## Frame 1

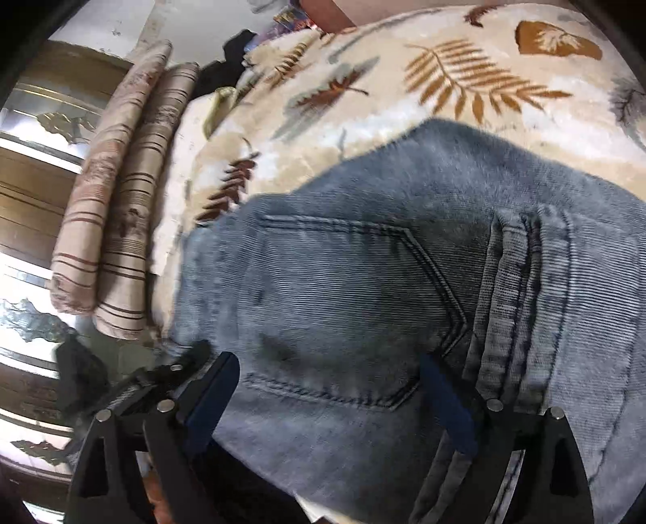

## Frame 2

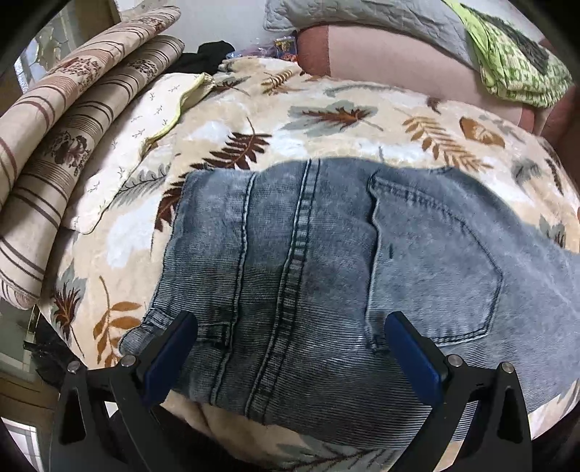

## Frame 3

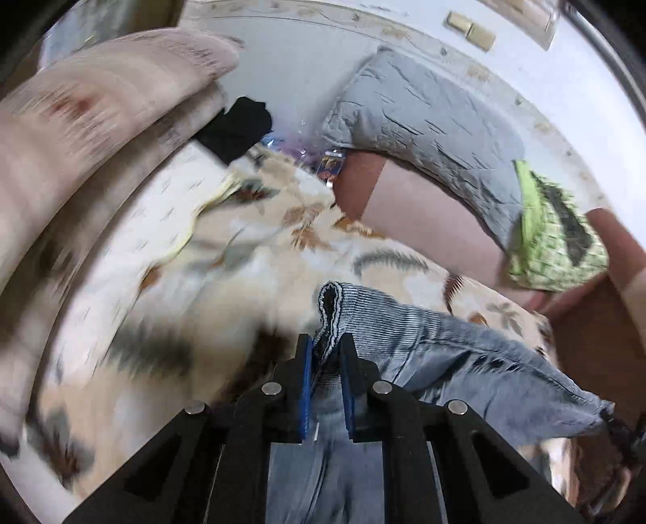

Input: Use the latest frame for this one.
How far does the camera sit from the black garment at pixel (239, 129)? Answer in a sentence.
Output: Relative to the camera, the black garment at pixel (239, 129) sits at a depth of 520 mm.
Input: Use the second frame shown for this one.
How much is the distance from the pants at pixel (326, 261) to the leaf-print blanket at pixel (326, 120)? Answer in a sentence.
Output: From the pants at pixel (326, 261) to the leaf-print blanket at pixel (326, 120) it is 260 mm.
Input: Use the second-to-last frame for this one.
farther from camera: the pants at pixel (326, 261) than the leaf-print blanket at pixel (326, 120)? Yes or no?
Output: No
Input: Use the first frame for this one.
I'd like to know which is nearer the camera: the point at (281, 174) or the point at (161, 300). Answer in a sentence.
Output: The point at (281, 174) and the point at (161, 300) differ in depth, and the closer of them is the point at (281, 174).
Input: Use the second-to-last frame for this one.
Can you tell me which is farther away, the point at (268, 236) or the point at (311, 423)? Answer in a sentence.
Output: Ranking the point at (268, 236) and the point at (311, 423) by depth, the farther comes out as the point at (268, 236).
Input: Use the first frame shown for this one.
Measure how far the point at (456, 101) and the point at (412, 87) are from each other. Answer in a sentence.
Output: The 3D distance between the point at (456, 101) and the point at (412, 87) comes to 49 mm.
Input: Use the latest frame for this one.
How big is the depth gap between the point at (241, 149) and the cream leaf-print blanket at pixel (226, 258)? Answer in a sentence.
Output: Measured from the camera, the point at (241, 149) sits behind the cream leaf-print blanket at pixel (226, 258) by 164 mm.
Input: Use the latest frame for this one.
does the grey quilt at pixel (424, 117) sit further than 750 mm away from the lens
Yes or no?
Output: No
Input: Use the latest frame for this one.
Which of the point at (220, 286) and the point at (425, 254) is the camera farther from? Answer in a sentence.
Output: Of the pair the point at (220, 286) and the point at (425, 254), the one farther out is the point at (425, 254).
